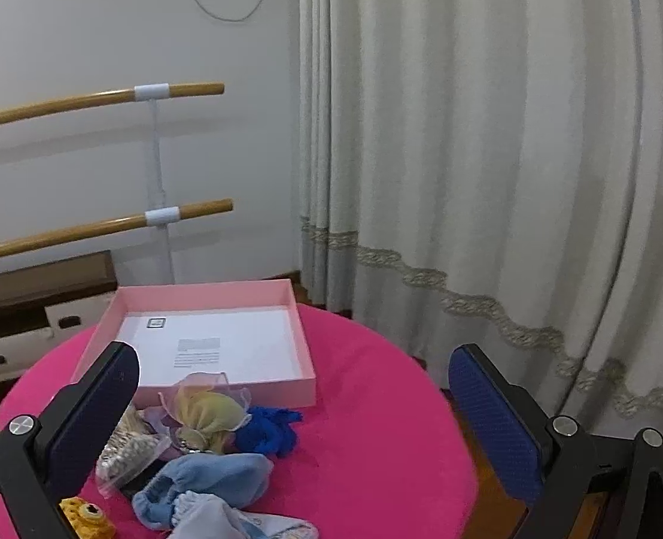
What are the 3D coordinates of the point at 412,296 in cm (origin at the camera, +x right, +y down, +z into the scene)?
(30.7, 10.2, 138.0)

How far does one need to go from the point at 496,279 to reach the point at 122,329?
104.9 centimetres

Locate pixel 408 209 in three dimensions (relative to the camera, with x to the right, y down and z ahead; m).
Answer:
(0.278, -0.210, 1.292)

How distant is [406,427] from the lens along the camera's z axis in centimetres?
38.9

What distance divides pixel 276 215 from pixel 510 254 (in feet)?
4.186

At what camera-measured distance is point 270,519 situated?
0.849 ft

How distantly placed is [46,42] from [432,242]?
1718 mm

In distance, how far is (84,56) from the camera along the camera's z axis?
3.501ft

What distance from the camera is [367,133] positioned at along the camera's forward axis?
132.5 centimetres

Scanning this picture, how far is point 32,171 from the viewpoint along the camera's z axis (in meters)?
1.130

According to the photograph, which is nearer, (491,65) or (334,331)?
(334,331)

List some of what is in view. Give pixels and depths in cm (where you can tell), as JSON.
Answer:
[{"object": "white printed sheet", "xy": [230, 344], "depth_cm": 51.4}, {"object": "light blue fuzzy sock", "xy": [206, 480], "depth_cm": 25.5}, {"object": "crumpled dark blue cloth", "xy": [269, 426], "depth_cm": 32.9}, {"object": "pink box", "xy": [296, 385], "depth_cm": 39.3}, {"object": "yellow mesh pouch", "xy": [206, 415]}]

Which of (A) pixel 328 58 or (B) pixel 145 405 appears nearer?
(B) pixel 145 405

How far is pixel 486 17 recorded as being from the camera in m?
0.775

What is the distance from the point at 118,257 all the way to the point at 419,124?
4.568 ft

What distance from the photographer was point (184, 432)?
30.6 centimetres

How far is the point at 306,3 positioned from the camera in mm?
1317

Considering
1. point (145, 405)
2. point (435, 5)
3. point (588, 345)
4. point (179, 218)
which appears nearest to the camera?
point (145, 405)
